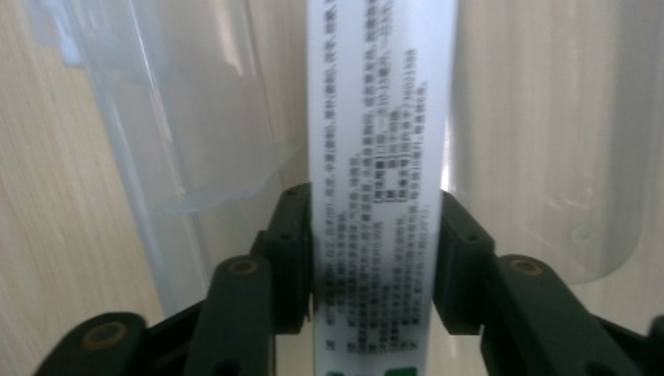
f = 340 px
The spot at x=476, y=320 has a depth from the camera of 0.079 m.
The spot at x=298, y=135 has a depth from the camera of 0.168 m.
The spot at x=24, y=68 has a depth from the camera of 0.161 m.
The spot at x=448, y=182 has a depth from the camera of 0.173 m.
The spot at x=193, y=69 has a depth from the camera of 0.159 m.
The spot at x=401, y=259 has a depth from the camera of 0.081 m.
